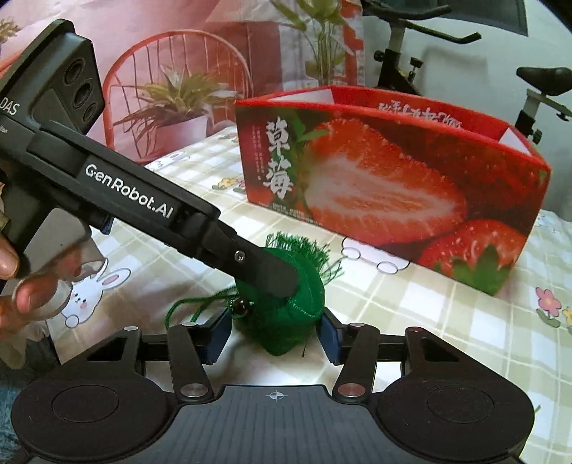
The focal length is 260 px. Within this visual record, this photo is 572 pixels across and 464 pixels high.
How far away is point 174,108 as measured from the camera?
1.874 feet

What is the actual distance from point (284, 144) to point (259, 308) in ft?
0.583

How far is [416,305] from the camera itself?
0.621 feet

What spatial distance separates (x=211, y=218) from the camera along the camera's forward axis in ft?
0.302

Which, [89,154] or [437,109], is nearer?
[89,154]

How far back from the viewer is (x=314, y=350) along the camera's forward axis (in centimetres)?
17.1

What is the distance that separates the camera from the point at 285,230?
0.284 m

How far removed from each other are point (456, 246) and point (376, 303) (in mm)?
85

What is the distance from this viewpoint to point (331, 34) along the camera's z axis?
674 millimetres

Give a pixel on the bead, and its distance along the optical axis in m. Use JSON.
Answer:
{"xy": [241, 306], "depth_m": 0.140}

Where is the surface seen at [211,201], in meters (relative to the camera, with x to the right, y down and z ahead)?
(-0.083, -0.066, 0.352)

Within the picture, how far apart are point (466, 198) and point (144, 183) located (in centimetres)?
20.4

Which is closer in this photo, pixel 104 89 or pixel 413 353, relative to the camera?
pixel 413 353

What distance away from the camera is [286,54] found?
651 mm

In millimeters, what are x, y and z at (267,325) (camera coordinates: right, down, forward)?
(-3, 39, 133)

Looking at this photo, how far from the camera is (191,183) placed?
1.328 ft

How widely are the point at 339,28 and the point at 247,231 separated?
888 mm

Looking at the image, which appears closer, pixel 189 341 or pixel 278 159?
pixel 189 341
